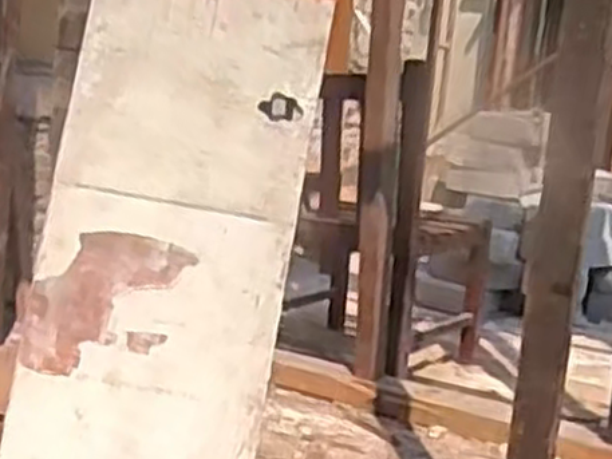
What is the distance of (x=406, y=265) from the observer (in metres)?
2.437

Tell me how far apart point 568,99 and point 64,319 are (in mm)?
820

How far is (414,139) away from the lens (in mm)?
2353

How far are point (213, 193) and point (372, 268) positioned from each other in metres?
0.802

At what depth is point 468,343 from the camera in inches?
114.04

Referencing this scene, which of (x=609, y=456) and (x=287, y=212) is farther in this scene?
(x=609, y=456)

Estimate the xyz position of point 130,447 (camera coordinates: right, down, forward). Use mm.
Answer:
(-282, 352, 1560)

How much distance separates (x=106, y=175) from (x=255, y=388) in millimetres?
420

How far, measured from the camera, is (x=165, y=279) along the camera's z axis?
1.588 meters

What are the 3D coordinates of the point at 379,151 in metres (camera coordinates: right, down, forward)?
(0.166, -0.178, 2.325)

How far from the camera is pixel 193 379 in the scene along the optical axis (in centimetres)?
158.8

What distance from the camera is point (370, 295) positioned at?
233.5cm

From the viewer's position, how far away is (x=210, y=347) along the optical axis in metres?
1.591

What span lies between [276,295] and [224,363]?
0.140 meters

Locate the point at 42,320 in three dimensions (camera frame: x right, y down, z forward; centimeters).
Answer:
(-42.0, 14.5, 153.2)

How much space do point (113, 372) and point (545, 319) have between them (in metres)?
0.666

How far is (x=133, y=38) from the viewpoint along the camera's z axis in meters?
1.586

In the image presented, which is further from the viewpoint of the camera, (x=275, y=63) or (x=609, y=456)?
(x=609, y=456)

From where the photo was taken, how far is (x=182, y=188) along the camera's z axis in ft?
5.240

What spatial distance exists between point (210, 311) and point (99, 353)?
19.3 centimetres
